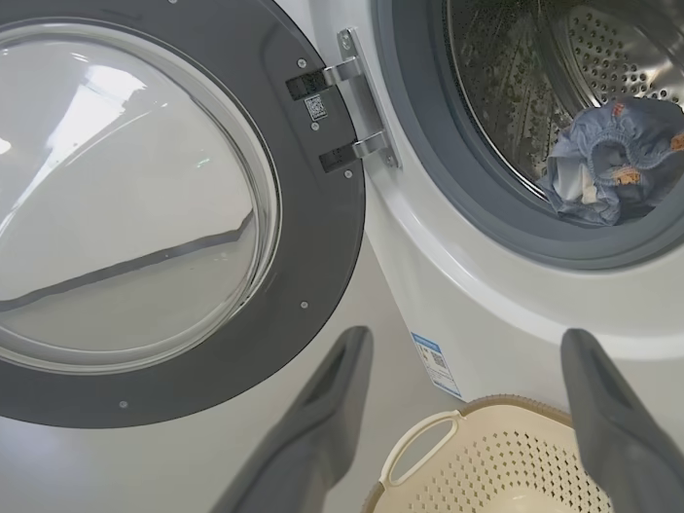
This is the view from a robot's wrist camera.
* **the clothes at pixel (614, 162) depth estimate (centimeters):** 37.5
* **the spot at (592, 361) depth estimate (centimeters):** 8.0
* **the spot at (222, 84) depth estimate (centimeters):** 46.9
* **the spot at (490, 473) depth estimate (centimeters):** 53.2
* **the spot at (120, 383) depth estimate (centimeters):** 52.5
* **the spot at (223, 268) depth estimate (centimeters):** 51.2
